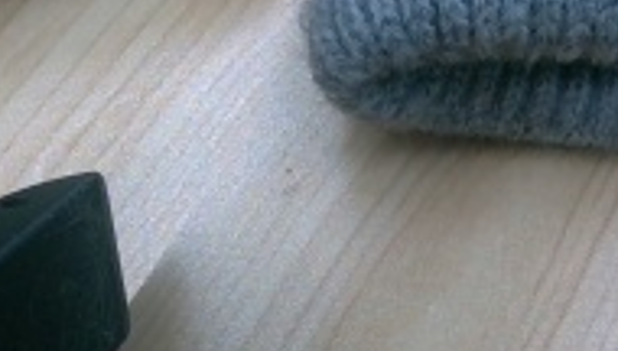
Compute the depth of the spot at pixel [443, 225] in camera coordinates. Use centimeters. 9.9
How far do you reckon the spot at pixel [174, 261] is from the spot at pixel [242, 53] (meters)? 0.035
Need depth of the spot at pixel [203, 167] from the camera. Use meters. 0.108
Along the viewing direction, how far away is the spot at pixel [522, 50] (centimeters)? 7.7
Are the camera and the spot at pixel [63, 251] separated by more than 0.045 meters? Yep.
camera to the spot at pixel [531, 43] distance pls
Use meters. 0.077
